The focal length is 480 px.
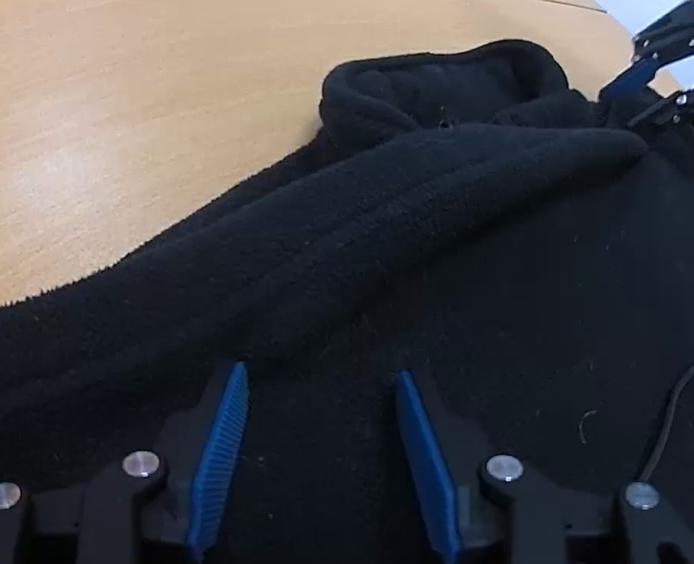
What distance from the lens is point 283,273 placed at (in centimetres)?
11.7

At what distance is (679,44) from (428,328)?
0.292 m

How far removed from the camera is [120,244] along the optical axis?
0.431 feet

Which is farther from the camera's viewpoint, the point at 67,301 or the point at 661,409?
the point at 661,409

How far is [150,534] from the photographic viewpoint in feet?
0.203

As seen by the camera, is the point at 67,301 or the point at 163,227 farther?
the point at 163,227

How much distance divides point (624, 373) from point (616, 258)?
55 millimetres

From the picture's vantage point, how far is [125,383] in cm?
9.8

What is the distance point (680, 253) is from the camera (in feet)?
0.678

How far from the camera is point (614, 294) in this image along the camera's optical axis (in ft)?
0.571

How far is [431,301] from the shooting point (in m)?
0.141

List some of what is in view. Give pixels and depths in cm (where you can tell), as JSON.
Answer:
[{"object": "round wooden table", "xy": [69, 52]}, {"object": "black fleece jacket", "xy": [416, 284], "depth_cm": 14.1}]

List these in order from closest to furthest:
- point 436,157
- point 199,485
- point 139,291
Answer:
point 199,485
point 139,291
point 436,157

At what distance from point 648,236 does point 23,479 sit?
26.3cm

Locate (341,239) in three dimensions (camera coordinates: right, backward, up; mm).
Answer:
(-1, -124, 11)

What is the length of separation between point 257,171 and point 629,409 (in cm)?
16.3

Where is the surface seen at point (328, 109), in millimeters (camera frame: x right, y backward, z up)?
(-6, -163, 62)

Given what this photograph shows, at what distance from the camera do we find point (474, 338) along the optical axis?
141 millimetres
